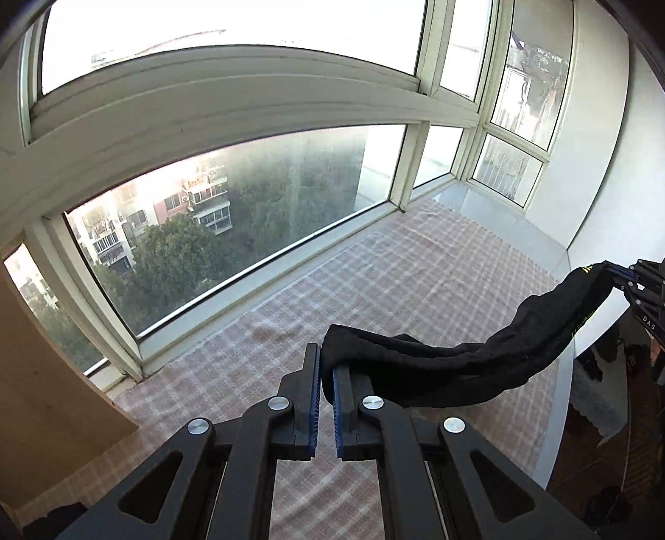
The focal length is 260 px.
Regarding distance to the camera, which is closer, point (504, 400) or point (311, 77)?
point (311, 77)

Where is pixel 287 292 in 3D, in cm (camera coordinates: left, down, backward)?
(9.5, 4.8, -54.4)

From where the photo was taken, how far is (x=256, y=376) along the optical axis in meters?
0.408

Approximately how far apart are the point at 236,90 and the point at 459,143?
1.270 meters

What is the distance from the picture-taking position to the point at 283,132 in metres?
0.339

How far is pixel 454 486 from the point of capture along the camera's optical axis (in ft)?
0.139

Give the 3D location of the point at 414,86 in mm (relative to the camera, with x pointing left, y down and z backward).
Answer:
(-234, -523, -576)

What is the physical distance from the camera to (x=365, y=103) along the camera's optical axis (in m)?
0.420

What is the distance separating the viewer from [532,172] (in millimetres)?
987

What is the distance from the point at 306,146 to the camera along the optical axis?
0.482 meters

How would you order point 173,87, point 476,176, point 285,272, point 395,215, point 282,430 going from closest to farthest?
point 282,430
point 173,87
point 285,272
point 395,215
point 476,176

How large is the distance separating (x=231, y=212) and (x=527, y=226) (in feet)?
4.251

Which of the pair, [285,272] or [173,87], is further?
[285,272]

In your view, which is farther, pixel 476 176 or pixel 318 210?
pixel 476 176

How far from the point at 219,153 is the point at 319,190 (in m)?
0.279

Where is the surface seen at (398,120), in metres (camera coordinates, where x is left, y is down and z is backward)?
(-0.159, -0.360, -0.537)

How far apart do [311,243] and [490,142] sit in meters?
1.182

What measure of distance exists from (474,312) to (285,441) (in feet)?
2.034

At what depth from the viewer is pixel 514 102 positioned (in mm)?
878

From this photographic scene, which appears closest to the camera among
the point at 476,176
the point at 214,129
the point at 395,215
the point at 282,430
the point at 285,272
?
the point at 282,430

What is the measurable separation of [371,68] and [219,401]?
70.8 cm

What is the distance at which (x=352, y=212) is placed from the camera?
0.747m

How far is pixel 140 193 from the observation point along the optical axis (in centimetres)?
28.8
